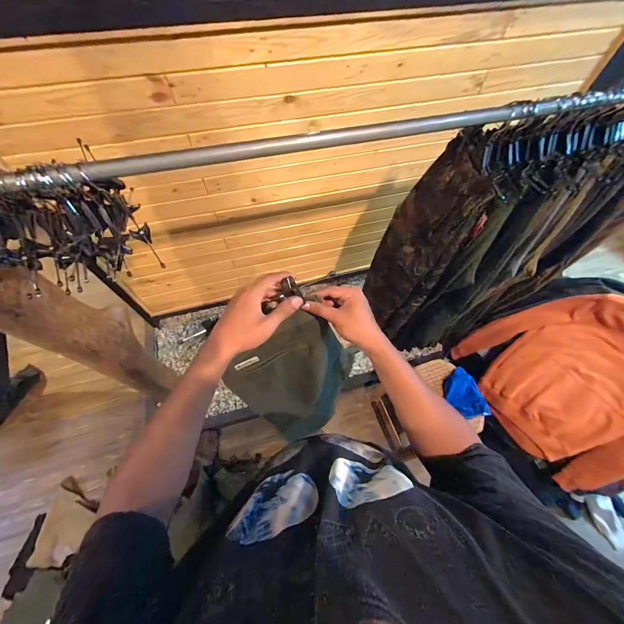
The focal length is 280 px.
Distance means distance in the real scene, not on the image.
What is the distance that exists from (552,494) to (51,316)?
202.6 centimetres

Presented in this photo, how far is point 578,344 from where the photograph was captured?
3.441 feet

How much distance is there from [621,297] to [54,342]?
1.809 m

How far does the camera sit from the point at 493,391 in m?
1.180

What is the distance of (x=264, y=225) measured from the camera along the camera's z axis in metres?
1.209

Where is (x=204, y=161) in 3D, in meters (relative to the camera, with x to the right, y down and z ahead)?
(-0.348, -0.487, 0.896)

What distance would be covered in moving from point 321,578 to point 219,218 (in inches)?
44.54

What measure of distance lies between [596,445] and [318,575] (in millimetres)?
1281

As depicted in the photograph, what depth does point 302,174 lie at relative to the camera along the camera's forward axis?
3.448ft

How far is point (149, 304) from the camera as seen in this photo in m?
1.378

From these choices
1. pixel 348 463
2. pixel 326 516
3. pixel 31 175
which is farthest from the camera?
pixel 31 175

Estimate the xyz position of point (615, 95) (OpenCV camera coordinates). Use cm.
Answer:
(68.9, -49.2, 63.1)

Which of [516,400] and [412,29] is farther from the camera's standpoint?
[516,400]

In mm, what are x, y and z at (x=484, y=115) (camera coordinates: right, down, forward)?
(404, -459, 650)

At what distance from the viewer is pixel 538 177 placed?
25.40 inches

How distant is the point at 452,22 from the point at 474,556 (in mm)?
1206

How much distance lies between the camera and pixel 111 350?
0.894 meters

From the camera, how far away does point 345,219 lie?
1.324 meters

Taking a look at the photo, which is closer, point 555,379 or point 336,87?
point 336,87

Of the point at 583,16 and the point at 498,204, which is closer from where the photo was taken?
the point at 498,204

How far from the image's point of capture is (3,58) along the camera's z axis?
62.0cm

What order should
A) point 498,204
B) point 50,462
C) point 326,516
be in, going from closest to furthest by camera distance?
point 326,516 < point 498,204 < point 50,462

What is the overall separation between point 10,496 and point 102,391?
55.4 centimetres
